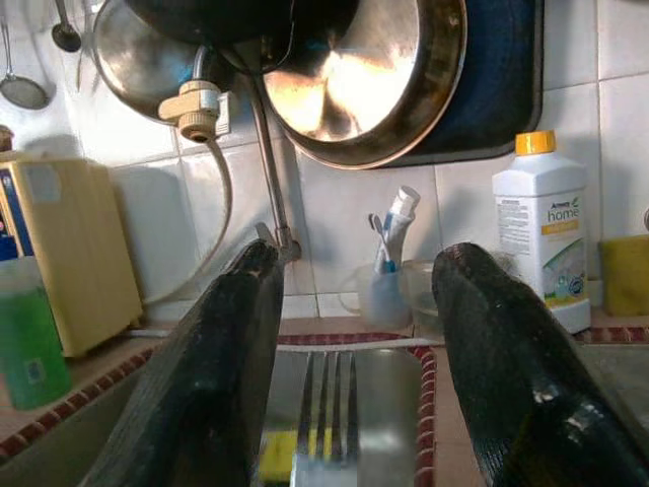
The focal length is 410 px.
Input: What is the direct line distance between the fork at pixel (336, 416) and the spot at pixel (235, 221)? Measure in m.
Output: 0.317 meters
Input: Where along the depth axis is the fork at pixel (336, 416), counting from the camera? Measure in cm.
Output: 52.1 centimeters
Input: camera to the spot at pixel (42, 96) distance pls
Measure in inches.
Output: 26.6 inches
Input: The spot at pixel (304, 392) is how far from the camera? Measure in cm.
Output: 54.5 centimeters
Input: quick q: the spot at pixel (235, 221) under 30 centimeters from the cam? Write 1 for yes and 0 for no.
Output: 0
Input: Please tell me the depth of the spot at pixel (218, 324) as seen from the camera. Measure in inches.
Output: 2.5 inches
